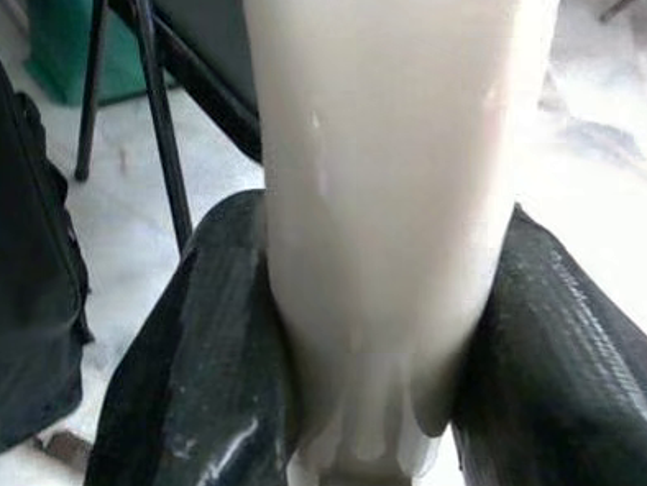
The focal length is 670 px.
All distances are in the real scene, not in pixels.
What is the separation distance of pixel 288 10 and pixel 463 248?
0.025 metres

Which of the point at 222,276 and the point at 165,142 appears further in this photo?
the point at 165,142

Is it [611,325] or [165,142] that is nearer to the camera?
[611,325]

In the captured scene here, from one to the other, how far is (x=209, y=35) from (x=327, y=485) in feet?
1.993

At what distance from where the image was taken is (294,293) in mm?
63

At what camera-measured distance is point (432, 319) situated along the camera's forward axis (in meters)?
0.062

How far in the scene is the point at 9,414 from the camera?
2.144ft

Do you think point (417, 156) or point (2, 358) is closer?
point (417, 156)

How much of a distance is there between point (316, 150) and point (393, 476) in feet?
0.140

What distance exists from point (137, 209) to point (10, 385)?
0.397 metres

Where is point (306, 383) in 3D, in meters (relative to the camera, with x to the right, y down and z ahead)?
(-0.002, 0.014, 0.069)

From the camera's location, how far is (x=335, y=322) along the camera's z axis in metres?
0.062

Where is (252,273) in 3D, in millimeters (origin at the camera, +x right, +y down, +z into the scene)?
(-7, 3, 67)

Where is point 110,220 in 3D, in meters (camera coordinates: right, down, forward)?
(-0.307, -0.033, 0.937)

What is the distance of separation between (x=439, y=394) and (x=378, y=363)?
0.035 ft

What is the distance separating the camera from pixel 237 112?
1.928ft

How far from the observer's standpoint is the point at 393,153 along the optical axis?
55 millimetres

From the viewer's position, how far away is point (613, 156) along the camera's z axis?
4.511ft

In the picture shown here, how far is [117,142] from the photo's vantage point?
41.14 inches

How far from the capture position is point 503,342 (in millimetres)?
64

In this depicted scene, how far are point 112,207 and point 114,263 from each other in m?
0.104
